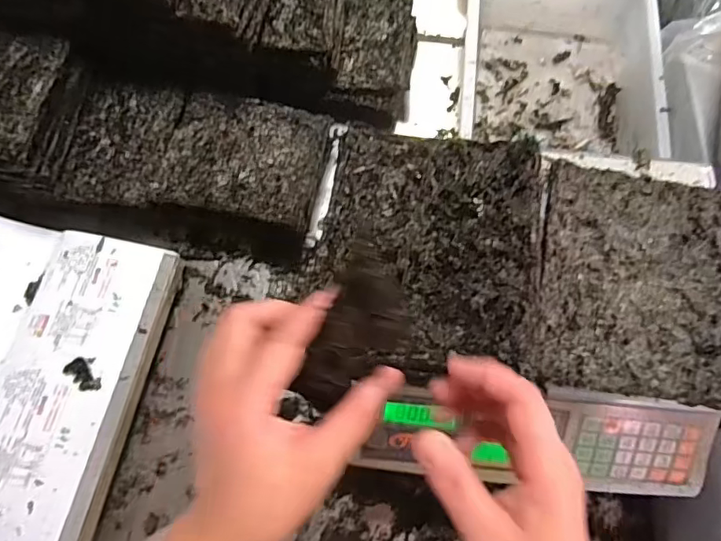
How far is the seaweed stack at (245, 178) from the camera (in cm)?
75.2
